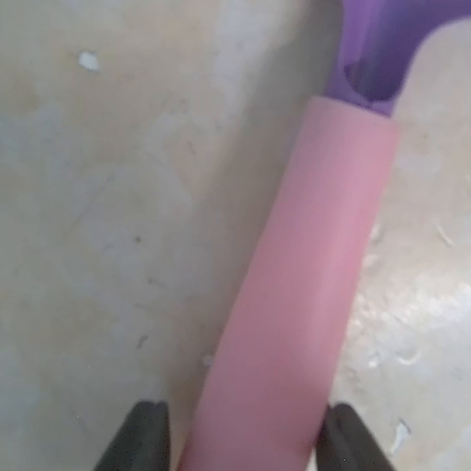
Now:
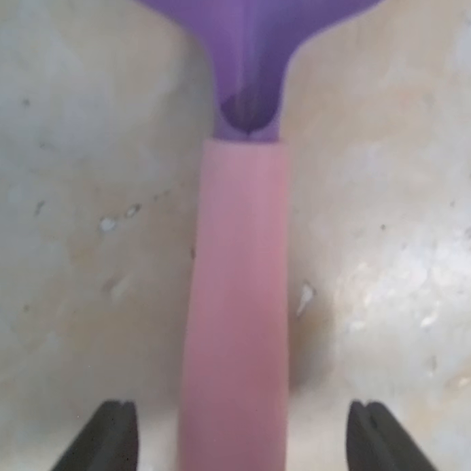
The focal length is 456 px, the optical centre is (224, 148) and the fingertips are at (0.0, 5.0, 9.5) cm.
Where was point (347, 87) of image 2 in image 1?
[458, 235]
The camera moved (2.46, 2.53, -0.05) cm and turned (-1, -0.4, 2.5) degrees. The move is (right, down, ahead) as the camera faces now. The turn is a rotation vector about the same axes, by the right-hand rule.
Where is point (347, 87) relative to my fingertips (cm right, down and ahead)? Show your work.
Match in image 1: (458, 235)
Lens distortion: small, but non-square pixels can throw off triangulation
Depth by eye: about 9.7 cm
Right of the camera = (x - centre x) * depth / focal length = (347 - 224) * 9.7 / 456 = 2.6 cm
Down from the camera = (y - centre y) * depth / focal length = (87 - 148) * 9.7 / 456 = -1.3 cm
Offset = (right, down, depth) - fingertips = (2.6, -1.3, 9.7) - (0.0, 5.0, 9.5) = (2.6, -6.3, 0.2) cm
Between the fingers? no
